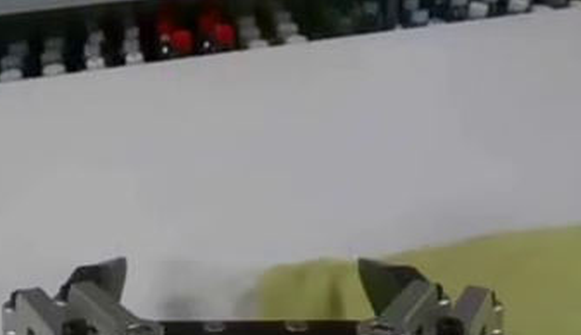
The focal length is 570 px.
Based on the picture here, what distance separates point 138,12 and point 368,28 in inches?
17.19

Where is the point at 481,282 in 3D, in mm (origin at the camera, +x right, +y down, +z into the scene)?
(78, 47, 253)

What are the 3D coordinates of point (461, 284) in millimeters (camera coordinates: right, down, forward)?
(69, 48, 252)

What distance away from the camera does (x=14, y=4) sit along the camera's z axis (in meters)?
0.812

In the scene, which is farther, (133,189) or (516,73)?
(516,73)

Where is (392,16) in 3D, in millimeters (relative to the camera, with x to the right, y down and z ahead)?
(159, -242, 927)

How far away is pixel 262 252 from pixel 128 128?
0.452ft

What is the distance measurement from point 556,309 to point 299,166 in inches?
5.42

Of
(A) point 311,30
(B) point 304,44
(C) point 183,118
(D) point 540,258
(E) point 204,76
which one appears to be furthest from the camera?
(A) point 311,30

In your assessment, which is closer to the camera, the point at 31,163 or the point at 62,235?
the point at 62,235

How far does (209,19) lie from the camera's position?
3.299 ft

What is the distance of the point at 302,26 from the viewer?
1076 millimetres

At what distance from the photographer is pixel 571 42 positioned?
0.461 metres

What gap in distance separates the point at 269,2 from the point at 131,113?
0.824m

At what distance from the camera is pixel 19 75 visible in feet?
2.953

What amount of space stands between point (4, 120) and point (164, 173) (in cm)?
13.1

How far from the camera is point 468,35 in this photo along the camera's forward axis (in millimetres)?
470

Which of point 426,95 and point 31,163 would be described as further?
point 426,95

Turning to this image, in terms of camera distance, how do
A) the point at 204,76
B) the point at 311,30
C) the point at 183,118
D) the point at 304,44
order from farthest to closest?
the point at 311,30 > the point at 304,44 > the point at 204,76 > the point at 183,118

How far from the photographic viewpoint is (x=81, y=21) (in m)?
1.067

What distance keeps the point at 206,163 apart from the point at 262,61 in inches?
5.33

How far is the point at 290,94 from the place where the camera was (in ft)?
1.269

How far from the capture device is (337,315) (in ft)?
0.778
